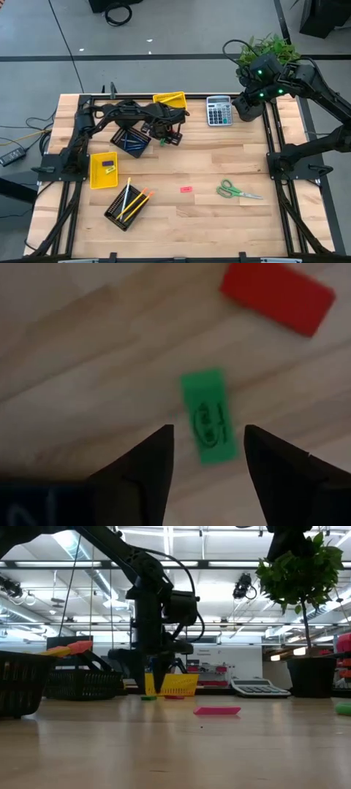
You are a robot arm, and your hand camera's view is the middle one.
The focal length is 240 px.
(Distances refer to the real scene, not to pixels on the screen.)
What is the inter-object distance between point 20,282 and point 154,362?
65 mm

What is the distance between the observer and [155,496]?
7.3 centimetres

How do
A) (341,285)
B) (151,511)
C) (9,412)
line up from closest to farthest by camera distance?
(151,511) → (341,285) → (9,412)

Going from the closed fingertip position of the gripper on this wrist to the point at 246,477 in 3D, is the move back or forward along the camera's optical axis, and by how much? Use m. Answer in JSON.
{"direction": "forward", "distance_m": 0.028}

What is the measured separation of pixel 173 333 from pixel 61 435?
8.0cm

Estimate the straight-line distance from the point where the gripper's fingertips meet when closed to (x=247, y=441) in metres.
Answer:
0.02

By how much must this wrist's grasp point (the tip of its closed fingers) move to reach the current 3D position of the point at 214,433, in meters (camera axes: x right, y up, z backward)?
(0.003, 0.000, -0.015)

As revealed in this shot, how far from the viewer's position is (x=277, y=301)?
0.10 m

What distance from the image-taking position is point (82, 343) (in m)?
0.11

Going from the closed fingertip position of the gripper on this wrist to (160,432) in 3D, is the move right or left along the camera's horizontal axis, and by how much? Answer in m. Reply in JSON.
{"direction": "left", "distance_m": 0.023}

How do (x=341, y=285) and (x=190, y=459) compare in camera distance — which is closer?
(x=341, y=285)

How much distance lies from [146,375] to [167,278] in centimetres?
4.4

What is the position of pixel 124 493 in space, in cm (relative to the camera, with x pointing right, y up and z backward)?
(-1.0, -2.0, -4.8)

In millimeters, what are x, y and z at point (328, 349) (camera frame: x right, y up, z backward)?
(75, 22, -111)

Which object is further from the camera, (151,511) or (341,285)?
(341,285)

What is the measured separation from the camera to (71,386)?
0.12 m

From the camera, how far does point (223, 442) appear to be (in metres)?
0.12

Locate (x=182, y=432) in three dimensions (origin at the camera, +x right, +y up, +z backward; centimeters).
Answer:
(0.4, -2.1, -12.7)

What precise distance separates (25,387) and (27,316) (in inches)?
1.35

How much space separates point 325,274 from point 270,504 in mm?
100

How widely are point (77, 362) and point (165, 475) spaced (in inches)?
2.68

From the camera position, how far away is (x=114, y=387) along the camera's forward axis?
12.0 cm

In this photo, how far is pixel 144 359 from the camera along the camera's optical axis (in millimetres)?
115

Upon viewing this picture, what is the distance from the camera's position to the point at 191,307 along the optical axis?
107 mm

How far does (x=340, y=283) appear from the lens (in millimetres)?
101

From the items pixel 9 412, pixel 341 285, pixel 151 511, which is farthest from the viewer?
pixel 9 412
